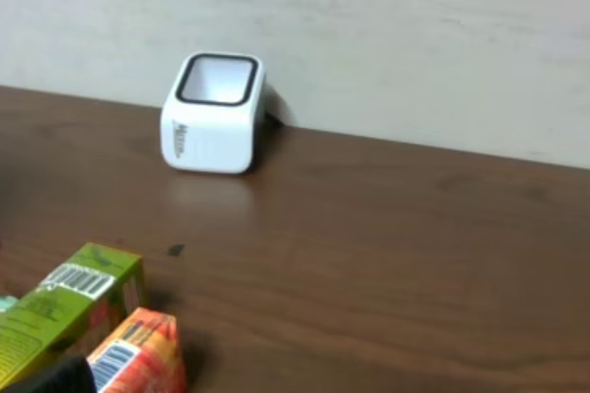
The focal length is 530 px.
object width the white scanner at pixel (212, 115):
0.091 meters
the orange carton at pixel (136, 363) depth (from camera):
0.239 meters
